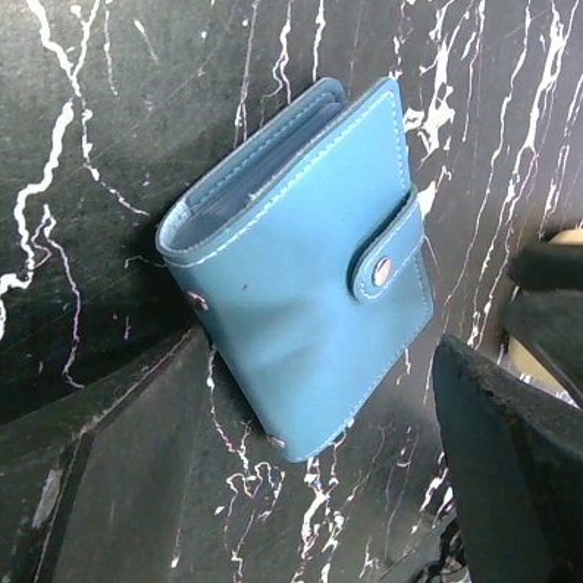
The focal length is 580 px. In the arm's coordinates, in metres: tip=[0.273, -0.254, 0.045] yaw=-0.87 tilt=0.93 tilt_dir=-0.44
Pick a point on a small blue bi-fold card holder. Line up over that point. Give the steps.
Small blue bi-fold card holder: pixel (291, 247)
Spot straight below the gripper: (289, 331)
Offset right in the image: about 0.001 m
Offset up in the image: about 0.025 m
Image right, in the arm's axes = (cos(yaw), sin(yaw)) = (cos(-0.87), sin(-0.87)) = (0.645, -0.764)
Image up, in the arm's axes = (-sin(yaw), cos(yaw)) = (0.764, 0.645)
Move = offset right * image right + offset up * image up = 0.001 * (0.645, -0.764) + 0.025 * (0.764, 0.645) = (0.020, 0.015) m
Goal = tip + move = (0.273, -0.254) + (0.020, 0.015) = (0.293, -0.239) m
Distance to move = sqrt(0.020^2 + 0.015^2) = 0.025 m
Lined up before moving (within 0.02 m)? 0.025 >= 0.02, so no
